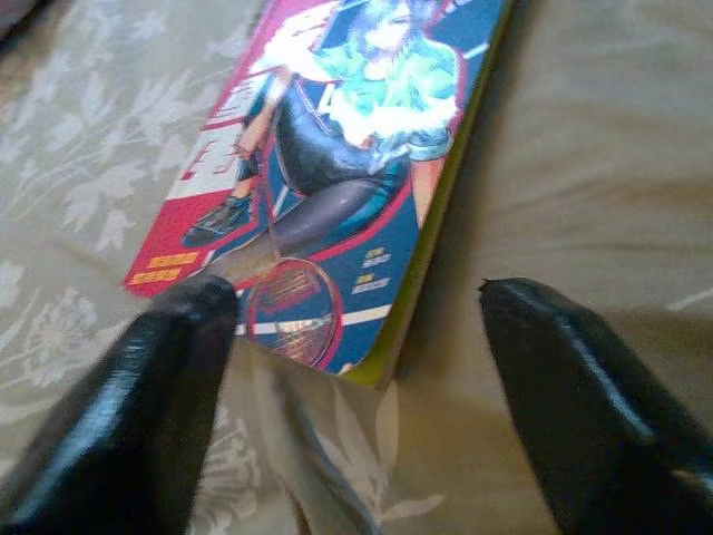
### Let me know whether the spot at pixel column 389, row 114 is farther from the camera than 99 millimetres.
yes

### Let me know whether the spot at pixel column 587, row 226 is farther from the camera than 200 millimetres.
no

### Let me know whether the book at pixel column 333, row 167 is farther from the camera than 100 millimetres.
yes

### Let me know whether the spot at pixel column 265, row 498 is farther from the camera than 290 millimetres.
no

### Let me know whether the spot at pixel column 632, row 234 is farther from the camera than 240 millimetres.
no

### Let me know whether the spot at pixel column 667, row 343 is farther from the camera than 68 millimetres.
yes

